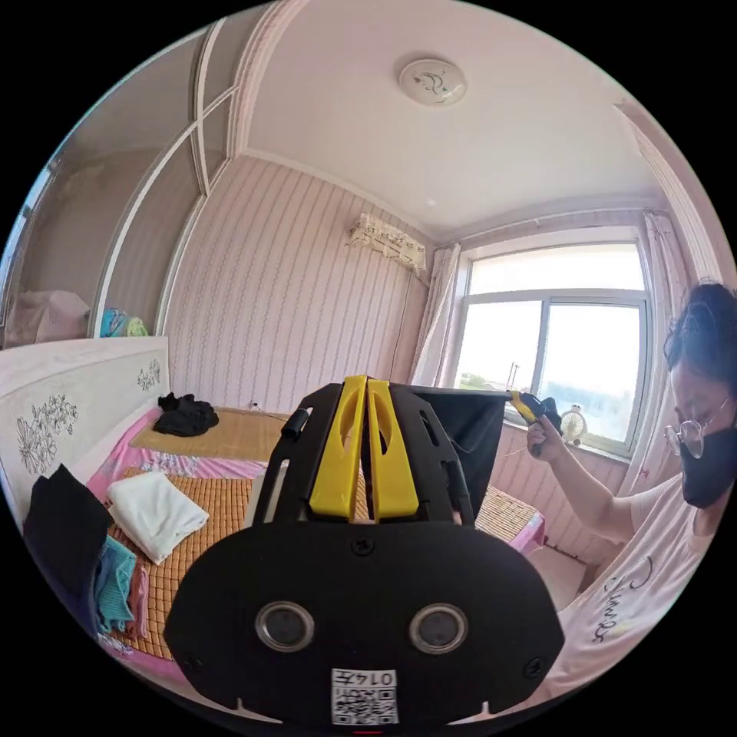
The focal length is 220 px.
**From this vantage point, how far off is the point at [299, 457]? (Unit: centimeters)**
7.3 centimeters.

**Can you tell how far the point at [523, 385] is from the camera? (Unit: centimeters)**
216.6 centimeters.

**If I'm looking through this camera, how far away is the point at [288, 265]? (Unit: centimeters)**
206.6 centimeters.

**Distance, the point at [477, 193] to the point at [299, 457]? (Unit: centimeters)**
310.6 centimeters.

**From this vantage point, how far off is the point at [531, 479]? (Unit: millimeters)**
1516 millimeters.

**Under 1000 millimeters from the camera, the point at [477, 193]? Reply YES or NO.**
NO.

